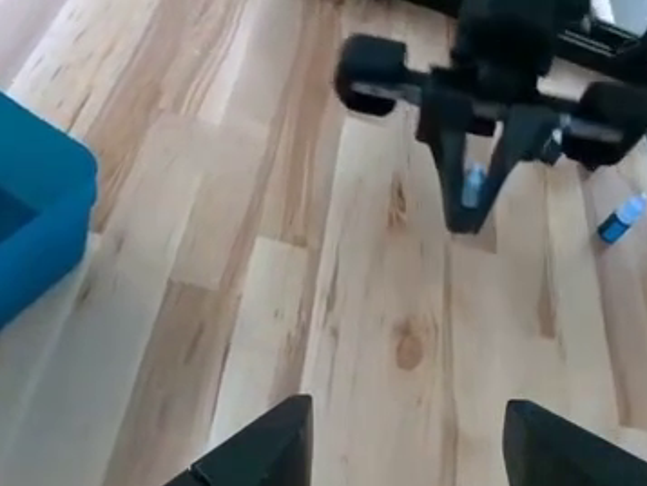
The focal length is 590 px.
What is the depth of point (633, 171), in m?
0.594
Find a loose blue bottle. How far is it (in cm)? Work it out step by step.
Pixel: (620, 220)
Edge pixels: (602, 239), (645, 196)
Span in pixels = sqrt((645 - 602)^2 + (239 - 196)^2) = 61 px
True span ≈ 4.9 cm
Distance from the camera = focal length * true span / span in pixels = 590 * 4.9 / 61 = 47.4 cm
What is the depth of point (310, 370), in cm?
35.6
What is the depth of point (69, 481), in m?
0.283
